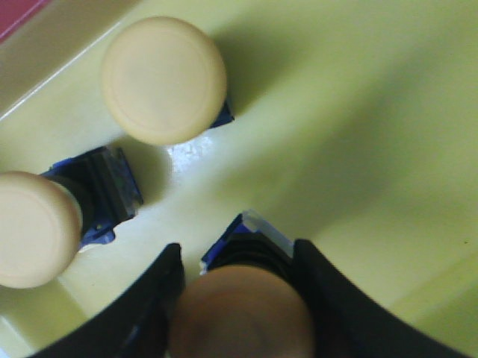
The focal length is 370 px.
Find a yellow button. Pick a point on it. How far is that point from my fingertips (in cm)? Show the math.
Where the fingertips would meet: pixel (246, 271), depth ≈ 11.7 cm
Yellow button: pixel (163, 78), depth ≈ 11.4 cm
Forward = object depth − fingertip depth = 11.4 − 11.7 = -0.3 cm
Right of the fingertips ≈ -2.6 cm
Down from the fingertips ≈ -6.0 cm
Straight-line distance = √(forward² + right² + down²) = √((-0.3)² + (-2.6)² + (-6.0)²) = 6.5 cm
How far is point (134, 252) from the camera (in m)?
0.201
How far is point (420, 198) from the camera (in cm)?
19.2
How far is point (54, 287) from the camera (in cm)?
20.2
